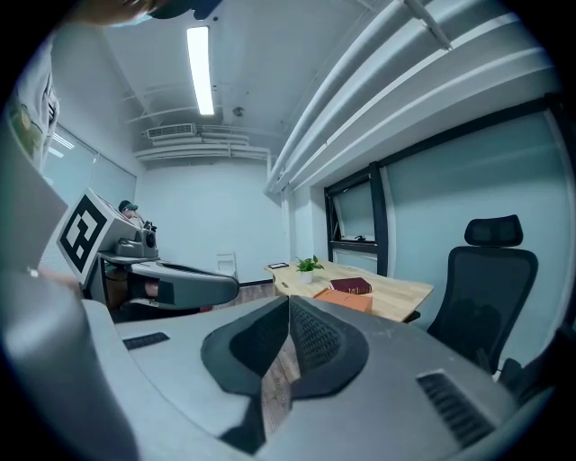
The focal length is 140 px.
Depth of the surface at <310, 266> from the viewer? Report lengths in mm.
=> I'd estimate 982 mm.
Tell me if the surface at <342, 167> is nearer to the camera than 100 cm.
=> no
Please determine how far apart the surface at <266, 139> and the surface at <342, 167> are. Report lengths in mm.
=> 2030 mm or so.
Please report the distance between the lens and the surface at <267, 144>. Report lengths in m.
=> 2.684 m or so.
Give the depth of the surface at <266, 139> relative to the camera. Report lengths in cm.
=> Roughly 255.7 cm from the viewpoint.
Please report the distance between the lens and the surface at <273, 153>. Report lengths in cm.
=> I'd estimate 275.2 cm.
